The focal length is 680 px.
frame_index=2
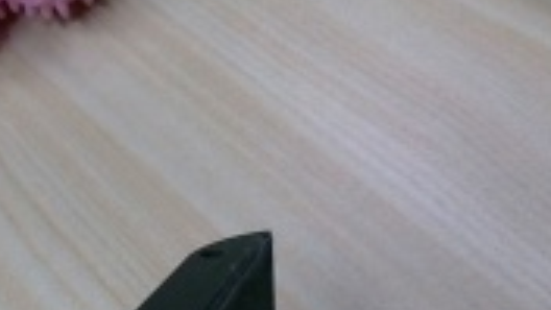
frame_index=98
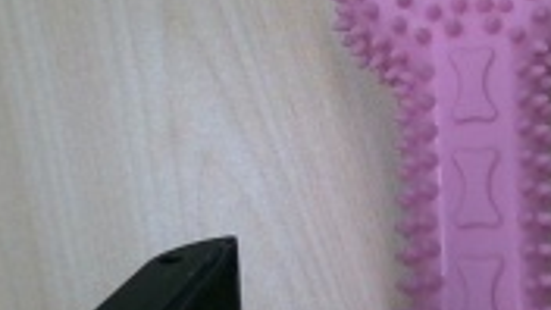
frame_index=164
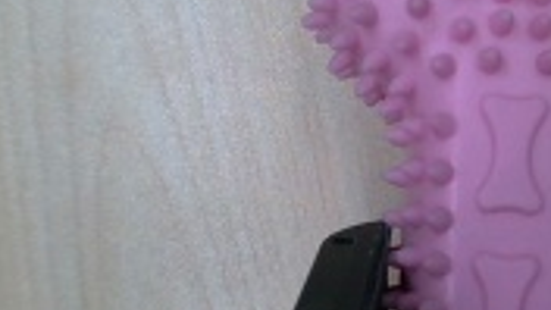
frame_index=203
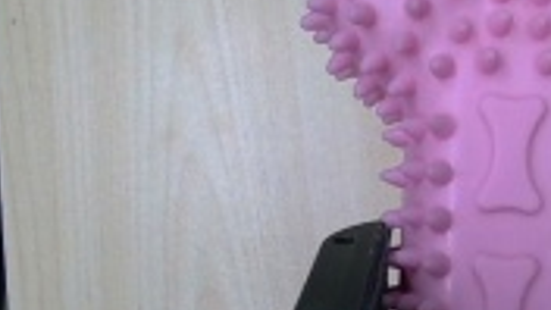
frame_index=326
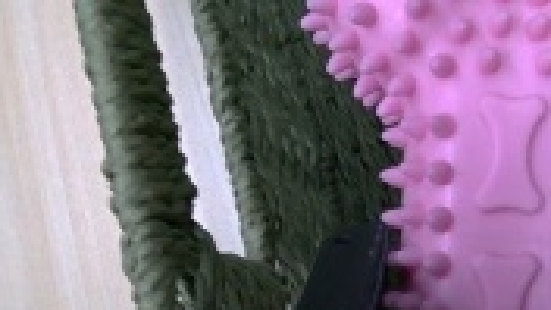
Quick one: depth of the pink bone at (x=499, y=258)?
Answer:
About 70 millimetres.
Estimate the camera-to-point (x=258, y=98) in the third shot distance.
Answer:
About 126 millimetres.
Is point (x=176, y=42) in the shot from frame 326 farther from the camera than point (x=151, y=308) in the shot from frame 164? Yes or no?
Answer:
Yes.
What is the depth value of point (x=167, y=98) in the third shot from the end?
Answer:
About 130 millimetres.
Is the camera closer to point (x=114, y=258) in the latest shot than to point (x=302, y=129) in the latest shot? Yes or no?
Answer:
No.
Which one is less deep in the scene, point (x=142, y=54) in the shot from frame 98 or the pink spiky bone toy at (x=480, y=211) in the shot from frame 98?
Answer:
The pink spiky bone toy at (x=480, y=211) in the shot from frame 98.
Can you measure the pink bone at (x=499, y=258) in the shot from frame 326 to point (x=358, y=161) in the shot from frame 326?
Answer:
About 148 millimetres.
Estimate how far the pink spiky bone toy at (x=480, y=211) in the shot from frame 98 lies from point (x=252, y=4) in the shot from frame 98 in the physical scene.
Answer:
About 88 millimetres.
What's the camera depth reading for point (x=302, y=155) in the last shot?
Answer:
About 203 millimetres.
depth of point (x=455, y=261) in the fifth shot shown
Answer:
About 72 millimetres.
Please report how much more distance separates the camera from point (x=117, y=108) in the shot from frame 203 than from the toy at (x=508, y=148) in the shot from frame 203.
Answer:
About 176 millimetres.
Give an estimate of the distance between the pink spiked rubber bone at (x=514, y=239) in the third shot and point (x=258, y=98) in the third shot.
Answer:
About 66 millimetres.
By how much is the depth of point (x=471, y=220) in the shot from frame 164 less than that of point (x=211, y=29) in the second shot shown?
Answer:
112 millimetres.
